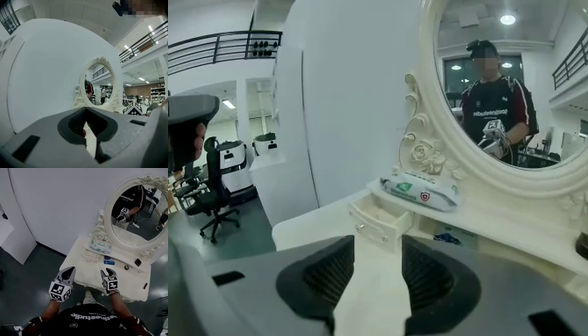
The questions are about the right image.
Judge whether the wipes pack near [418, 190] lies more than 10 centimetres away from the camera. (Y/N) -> Y
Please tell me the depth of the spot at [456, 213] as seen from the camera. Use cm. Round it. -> 25 centimetres
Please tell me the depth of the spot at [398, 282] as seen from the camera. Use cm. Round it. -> 20 centimetres
